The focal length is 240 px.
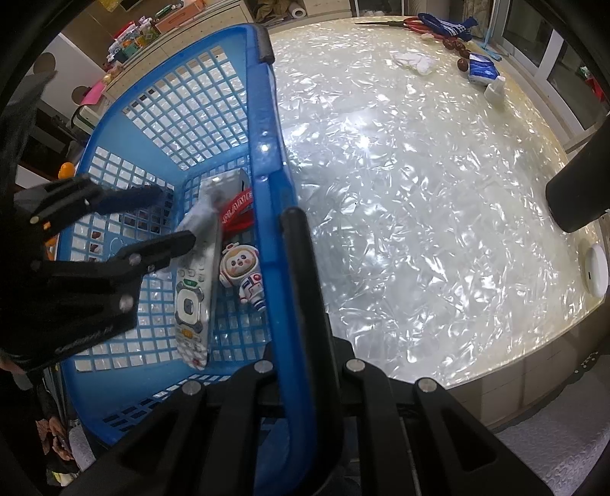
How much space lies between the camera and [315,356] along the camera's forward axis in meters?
0.053

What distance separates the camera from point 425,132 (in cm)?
19.8

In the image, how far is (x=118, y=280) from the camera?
0.090 metres

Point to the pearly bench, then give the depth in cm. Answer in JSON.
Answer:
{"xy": [419, 214], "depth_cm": 18.6}

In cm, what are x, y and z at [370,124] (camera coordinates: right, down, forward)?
(6.7, -14.6, 21.3)

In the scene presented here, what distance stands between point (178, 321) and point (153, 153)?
181mm

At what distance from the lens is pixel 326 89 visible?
0.773 ft

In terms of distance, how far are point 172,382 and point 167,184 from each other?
217 mm

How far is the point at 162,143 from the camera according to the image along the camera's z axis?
198 mm

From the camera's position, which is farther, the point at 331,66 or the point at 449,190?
the point at 331,66

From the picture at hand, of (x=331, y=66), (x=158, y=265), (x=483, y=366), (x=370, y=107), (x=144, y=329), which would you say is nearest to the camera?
(x=158, y=265)

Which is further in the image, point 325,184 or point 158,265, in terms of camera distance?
point 325,184

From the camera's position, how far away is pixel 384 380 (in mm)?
67

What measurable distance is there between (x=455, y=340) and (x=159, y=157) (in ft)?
1.132

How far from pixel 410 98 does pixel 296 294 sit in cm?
28.2

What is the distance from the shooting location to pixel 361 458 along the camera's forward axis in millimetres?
43

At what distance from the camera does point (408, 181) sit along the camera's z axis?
19.3 cm

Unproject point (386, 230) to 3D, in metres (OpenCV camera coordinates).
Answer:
(0.067, -0.025, 0.190)
